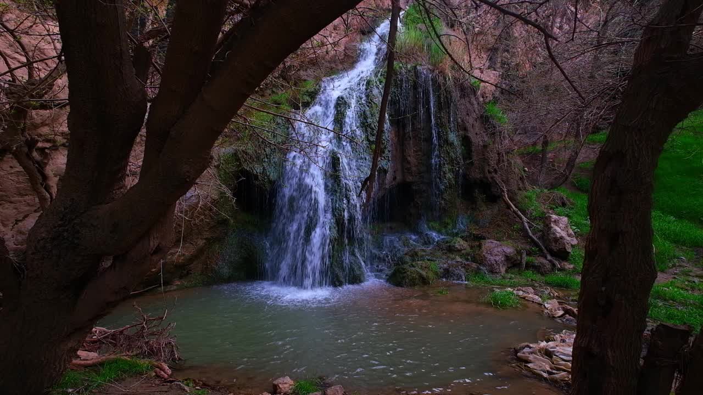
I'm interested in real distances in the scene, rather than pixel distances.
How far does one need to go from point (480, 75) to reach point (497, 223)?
17.1 ft

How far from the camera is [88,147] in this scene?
2.12 metres

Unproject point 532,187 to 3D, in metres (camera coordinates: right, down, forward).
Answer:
(6.04, -0.32, 12.69)

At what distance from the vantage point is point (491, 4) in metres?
1.71

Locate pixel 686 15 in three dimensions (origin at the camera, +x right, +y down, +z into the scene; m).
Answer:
(2.04, -1.11, 2.32)

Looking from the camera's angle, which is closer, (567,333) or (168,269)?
(567,333)

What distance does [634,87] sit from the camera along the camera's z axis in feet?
8.54

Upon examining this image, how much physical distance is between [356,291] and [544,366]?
4.21m

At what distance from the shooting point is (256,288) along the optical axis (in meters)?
8.40

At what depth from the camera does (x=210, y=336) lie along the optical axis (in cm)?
544

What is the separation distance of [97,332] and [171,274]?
13.5 feet

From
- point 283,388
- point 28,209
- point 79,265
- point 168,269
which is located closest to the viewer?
point 79,265

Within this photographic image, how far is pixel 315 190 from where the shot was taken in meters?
9.55

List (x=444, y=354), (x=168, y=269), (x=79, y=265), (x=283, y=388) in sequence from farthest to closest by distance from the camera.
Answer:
(x=168, y=269) > (x=444, y=354) > (x=283, y=388) > (x=79, y=265)

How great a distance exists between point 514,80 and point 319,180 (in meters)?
7.12

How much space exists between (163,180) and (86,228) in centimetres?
61

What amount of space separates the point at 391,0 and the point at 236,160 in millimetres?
7673

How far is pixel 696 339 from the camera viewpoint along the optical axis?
2373 millimetres

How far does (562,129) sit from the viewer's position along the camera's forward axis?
8.25m

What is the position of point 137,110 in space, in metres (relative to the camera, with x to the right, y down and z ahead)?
(-1.21, -0.49, 2.15)

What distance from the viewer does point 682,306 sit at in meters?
6.43

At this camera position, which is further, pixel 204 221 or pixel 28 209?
pixel 204 221

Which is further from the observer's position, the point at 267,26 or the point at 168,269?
the point at 168,269
